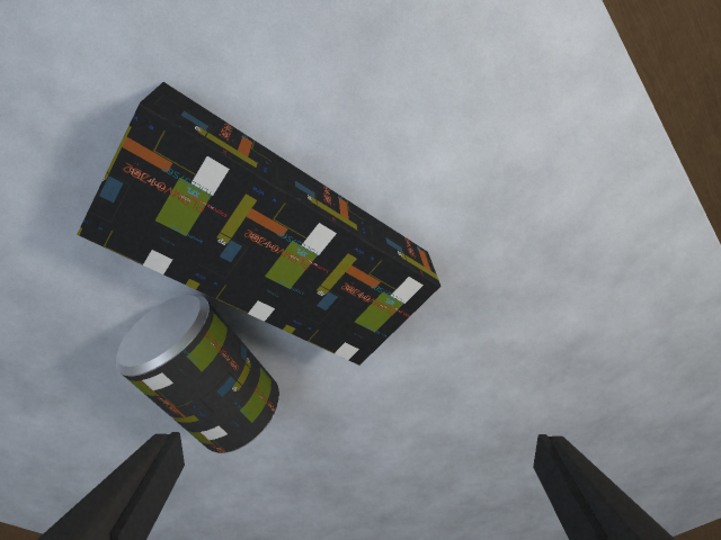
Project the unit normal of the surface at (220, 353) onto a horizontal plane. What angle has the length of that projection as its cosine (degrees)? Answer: 24
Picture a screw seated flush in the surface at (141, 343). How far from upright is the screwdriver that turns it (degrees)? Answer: 90
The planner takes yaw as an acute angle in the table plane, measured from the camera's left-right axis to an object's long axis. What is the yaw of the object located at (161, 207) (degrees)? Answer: 37
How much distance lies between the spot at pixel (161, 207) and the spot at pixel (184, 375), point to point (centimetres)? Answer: 11.4
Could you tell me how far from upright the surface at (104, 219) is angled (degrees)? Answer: 90
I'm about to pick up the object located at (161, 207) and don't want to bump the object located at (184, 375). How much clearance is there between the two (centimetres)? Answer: 2.1
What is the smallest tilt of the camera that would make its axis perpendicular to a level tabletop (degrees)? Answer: 36
